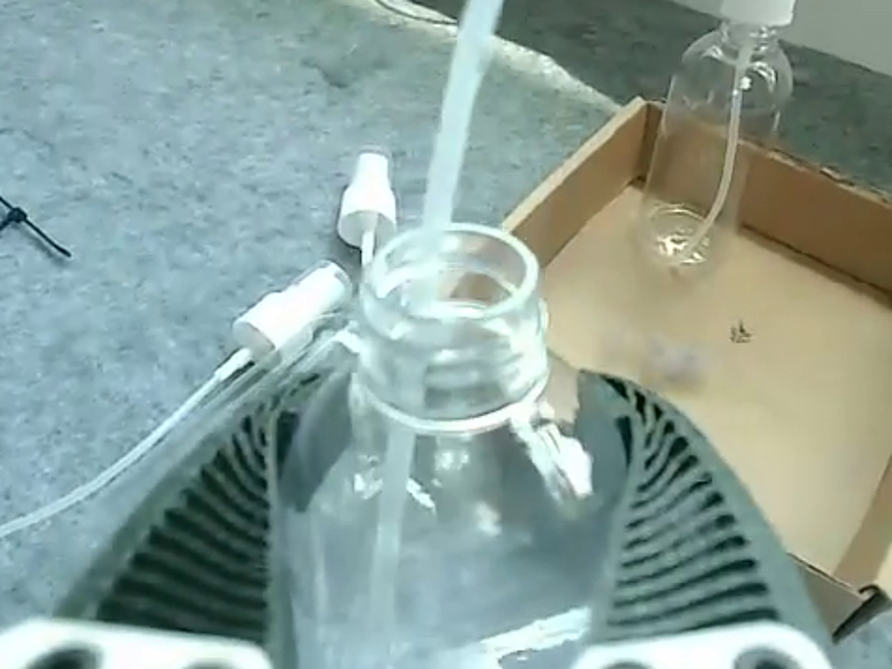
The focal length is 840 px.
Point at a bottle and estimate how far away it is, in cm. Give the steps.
Location: (731, 83)
Edge pixels: (682, 56), (787, 97)
Size in the image = √((787 − 682)² + (97 − 56)²) = 113 px
Actual size ≈ 3.8 cm
Distance from the camera = focal length × actual size ÷ size in the image = 840 × 3.8 ÷ 113 = 28.2 cm
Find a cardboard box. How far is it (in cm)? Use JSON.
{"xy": [840, 325], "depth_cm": 32.4}
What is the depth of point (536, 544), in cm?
9.7
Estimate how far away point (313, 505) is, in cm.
9.9
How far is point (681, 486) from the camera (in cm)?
9.5
